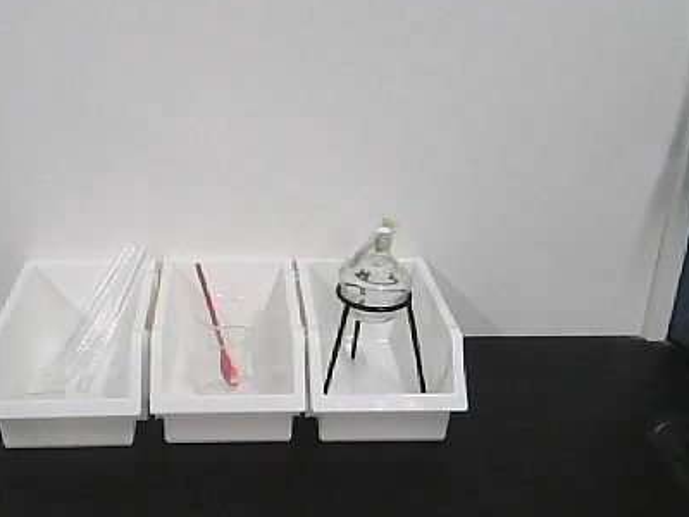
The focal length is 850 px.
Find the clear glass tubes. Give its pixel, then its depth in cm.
(135, 267), 98.9 cm
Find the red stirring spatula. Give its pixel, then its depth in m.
(229, 366), 0.959 m
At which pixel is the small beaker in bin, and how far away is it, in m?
(207, 373), 0.970 m
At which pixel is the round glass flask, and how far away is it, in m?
(376, 283), 0.915 m
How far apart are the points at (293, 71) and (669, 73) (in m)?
0.42
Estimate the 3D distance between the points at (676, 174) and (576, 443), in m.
0.84
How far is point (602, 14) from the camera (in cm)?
92.1
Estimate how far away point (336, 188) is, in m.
0.98
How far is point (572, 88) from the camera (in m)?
0.95
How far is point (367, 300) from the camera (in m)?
0.90
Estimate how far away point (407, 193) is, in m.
0.99
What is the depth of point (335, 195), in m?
0.99
